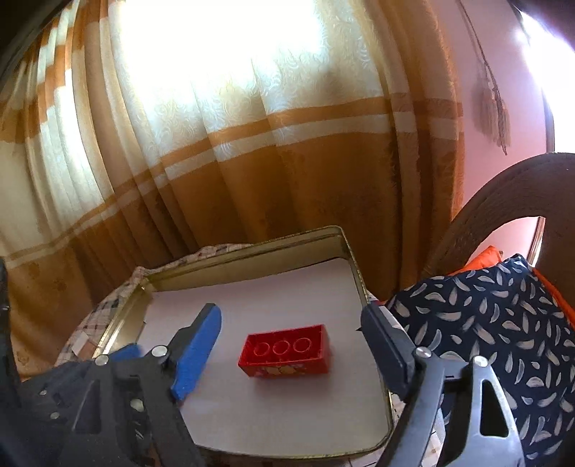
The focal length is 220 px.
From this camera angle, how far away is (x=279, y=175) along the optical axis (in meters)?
0.461

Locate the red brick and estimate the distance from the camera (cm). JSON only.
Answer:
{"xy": [285, 353], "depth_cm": 14.4}

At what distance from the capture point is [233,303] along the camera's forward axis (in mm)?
239

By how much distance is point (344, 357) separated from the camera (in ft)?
0.485

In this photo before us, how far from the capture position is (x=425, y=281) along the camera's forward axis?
0.284 m

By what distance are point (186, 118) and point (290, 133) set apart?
11.14 inches

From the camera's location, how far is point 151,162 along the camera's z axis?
0.472 meters

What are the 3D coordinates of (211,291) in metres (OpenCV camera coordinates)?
(-0.100, 0.056, 0.267)

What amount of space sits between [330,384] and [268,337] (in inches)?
2.35

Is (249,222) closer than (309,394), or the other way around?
(309,394)

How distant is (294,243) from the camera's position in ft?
0.773

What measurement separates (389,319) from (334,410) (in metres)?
0.081

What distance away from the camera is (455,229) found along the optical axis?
0.929 feet

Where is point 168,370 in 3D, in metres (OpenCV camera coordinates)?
(-0.046, 0.047, 0.066)

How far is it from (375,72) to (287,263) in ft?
1.120

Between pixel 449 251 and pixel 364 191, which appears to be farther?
pixel 364 191

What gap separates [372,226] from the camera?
18.49 inches

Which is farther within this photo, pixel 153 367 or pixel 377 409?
pixel 377 409
